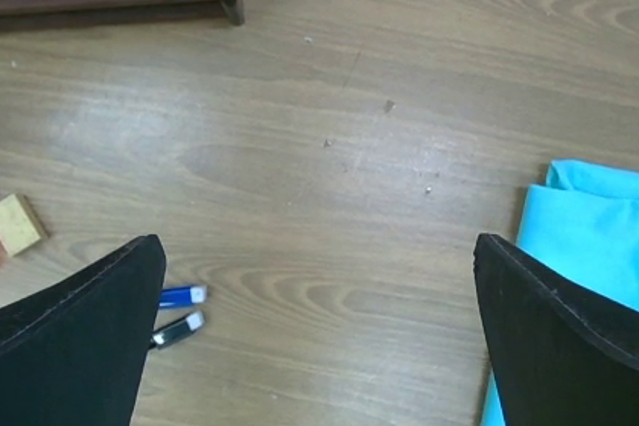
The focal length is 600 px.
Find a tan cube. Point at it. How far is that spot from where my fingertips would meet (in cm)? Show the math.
Where the fingertips would meet: at (315, 249), depth ≈ 14.9 cm
Tan cube: at (12, 221), depth ≈ 35.7 cm
Forward = object depth - fingertip depth = 35.7 - 14.9 = 20.8 cm
Right of the fingertips ≈ -19.1 cm
Down from the fingertips ≈ 1.1 cm
Total distance = sqrt(forward^2 + right^2 + down^2) = sqrt(20.8^2 + (-19.1)^2 + 1.1^2) = 28.3 cm
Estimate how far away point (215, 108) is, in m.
0.38
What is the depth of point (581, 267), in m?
0.36
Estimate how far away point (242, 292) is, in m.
0.37
